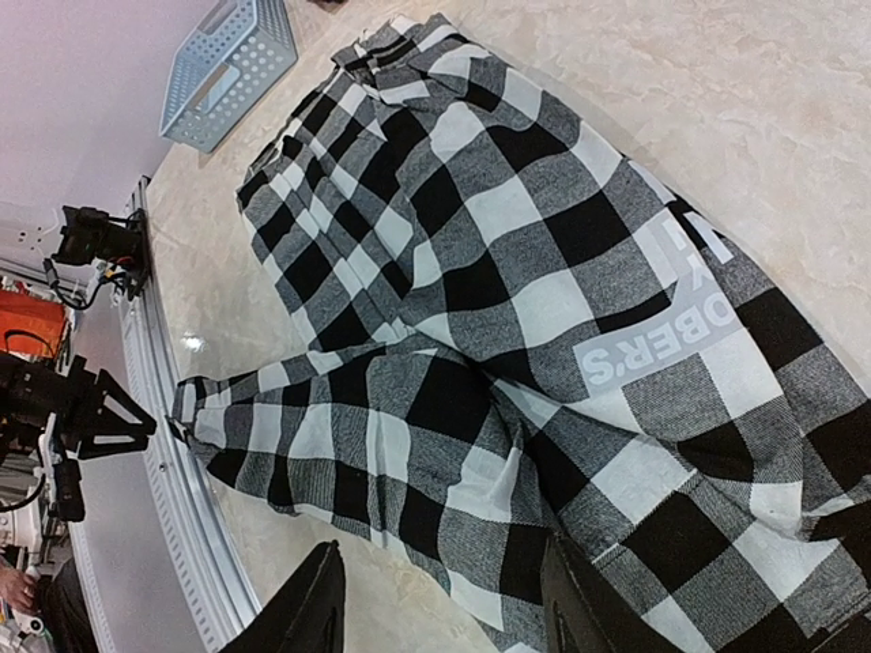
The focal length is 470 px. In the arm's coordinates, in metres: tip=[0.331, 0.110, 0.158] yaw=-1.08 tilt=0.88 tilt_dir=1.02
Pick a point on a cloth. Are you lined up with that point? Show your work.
Cloth: at (546, 353)
Where the gripper would land if lowered vertically: (598, 499)
Gap right in the picture ~ -0.015 m
Gap up in the picture ~ 0.074 m
Picture right, in the arm's axes = (cos(yaw), sin(yaw)) = (cos(-1.08), sin(-1.08)) = (0.471, -0.882)
Picture up, in the arm's axes = (-sin(yaw), cos(yaw)) = (0.882, 0.471)
Move = gap right * picture right + gap up * picture up = -0.015 * (0.471, -0.882) + 0.074 * (0.882, 0.471) = (0.058, 0.048) m
Goal = tip + move = (0.331, 0.110) + (0.058, 0.048) = (0.389, 0.158) m
Distance to move = sqrt(0.058**2 + 0.048**2) = 0.075 m
Lined up (within 0.02 m)? 0.075 >= 0.02, so no
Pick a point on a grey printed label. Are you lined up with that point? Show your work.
Grey printed label: at (700, 319)
Where the gripper would land if lowered vertically: (598, 499)
Gap right in the picture ~ 0.061 m
Gap up in the picture ~ 0.078 m
Picture right, in the arm's axes = (cos(yaw), sin(yaw)) = (cos(-1.08), sin(-1.08)) = (0.471, -0.882)
Picture up, in the arm's axes = (-sin(yaw), cos(yaw)) = (0.882, 0.471)
Move = gap right * picture right + gap up * picture up = 0.061 * (0.471, -0.882) + 0.078 * (0.882, 0.471) = (0.098, -0.017) m
Goal = tip + move = (0.331, 0.110) + (0.098, -0.017) = (0.429, 0.093) m
Distance to move = sqrt(0.098**2 + (-0.017)**2) = 0.099 m
Lined up (within 0.02 m)? 0.099 >= 0.02, so no
